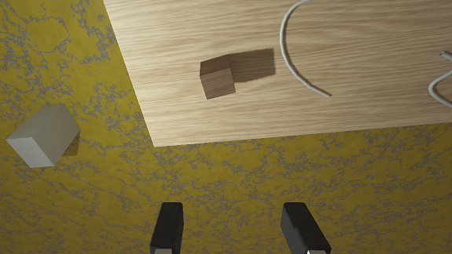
Aligning the claw with the point at (131, 77) in the gripper's own frame takes 157 mm to the left and 16 mm up.
To touch the point at (370, 7), the robot must shift its gripper 232 mm to the right, 124 mm up and 323 mm forward.
Projected onto the approach axis, the distance from the fingertips to the block comes to 287 mm.
The distance between the lens and the point at (131, 77) is 428 mm.
